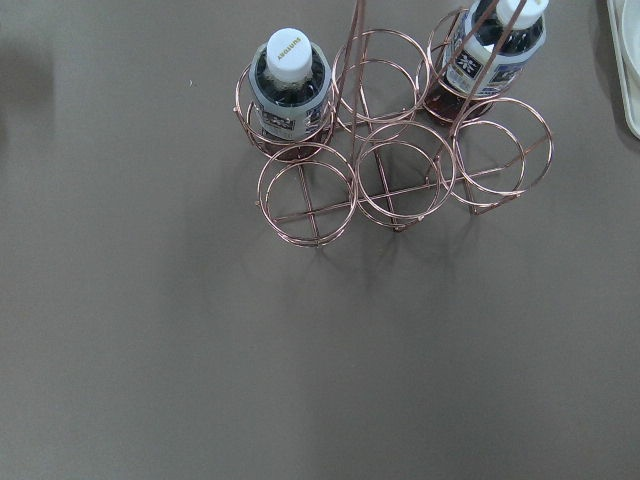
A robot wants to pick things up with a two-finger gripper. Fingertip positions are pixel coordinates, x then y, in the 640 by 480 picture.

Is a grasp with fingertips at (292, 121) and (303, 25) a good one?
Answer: Yes

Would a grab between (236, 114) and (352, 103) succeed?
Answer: No

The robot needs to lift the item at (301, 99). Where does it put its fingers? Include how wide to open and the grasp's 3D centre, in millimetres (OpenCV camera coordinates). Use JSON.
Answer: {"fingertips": [[236, 57], [346, 82]], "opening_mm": 81, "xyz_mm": [-21, -123, 332]}

